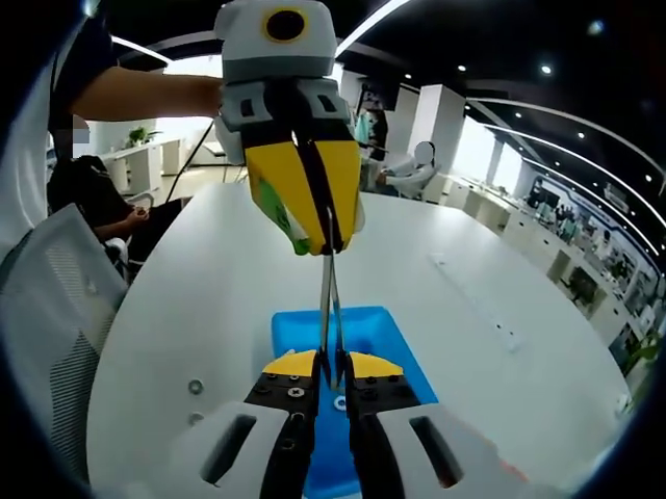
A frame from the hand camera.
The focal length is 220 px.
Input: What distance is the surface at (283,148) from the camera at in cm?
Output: approx. 9 centimeters
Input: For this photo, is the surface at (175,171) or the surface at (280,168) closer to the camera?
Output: the surface at (280,168)
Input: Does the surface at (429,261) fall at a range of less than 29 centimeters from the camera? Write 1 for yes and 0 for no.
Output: 0
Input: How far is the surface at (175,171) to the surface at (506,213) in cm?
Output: approx. 534 centimeters
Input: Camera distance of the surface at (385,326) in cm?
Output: approx. 22 centimeters
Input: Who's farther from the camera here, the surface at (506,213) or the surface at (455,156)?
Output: the surface at (455,156)
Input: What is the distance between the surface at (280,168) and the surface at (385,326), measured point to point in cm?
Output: approx. 19 centimeters
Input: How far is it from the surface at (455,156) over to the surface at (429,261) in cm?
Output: approx. 457 centimeters
